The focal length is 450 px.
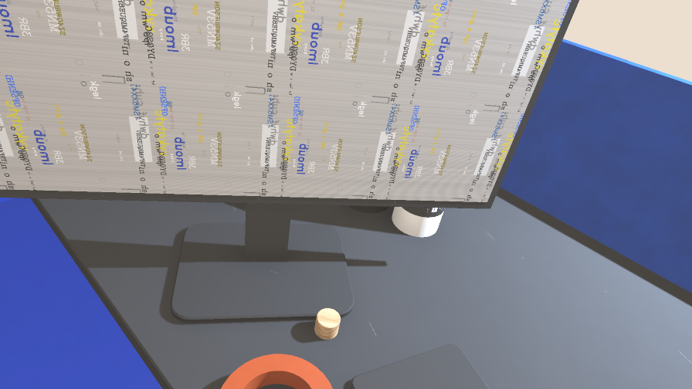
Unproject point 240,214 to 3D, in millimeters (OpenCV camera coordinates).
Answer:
(-160, 31, 680)

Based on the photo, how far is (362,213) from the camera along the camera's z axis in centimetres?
72.8

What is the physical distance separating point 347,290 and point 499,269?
24.5 centimetres

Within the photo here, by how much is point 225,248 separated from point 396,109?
0.976ft

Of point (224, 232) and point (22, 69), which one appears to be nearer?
point (22, 69)

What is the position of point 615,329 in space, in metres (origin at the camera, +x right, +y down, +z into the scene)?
(0.363, 0.182, 0.605)

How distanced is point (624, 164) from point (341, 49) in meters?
0.560

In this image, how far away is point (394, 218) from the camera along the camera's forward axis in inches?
28.20

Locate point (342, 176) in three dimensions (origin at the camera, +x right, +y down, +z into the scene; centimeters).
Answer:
(-0.4, -2.1, 52.1)

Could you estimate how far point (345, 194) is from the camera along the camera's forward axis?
53.7 centimetres

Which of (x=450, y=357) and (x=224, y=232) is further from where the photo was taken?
(x=224, y=232)

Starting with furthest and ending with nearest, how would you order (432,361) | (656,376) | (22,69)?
(656,376), (432,361), (22,69)

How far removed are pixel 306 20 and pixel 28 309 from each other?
139.5 cm

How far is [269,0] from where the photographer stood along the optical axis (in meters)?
0.395

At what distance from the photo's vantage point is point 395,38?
0.433m

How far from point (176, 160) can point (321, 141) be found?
0.155 metres

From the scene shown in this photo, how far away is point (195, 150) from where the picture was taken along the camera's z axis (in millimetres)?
471

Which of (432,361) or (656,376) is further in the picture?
(656,376)

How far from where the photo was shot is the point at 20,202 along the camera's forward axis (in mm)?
1700

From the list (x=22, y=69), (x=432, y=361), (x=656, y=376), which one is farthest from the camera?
(x=656, y=376)

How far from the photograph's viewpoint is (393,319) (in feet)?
1.843

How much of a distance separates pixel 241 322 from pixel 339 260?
15.8 centimetres

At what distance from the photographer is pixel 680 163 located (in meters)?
0.681
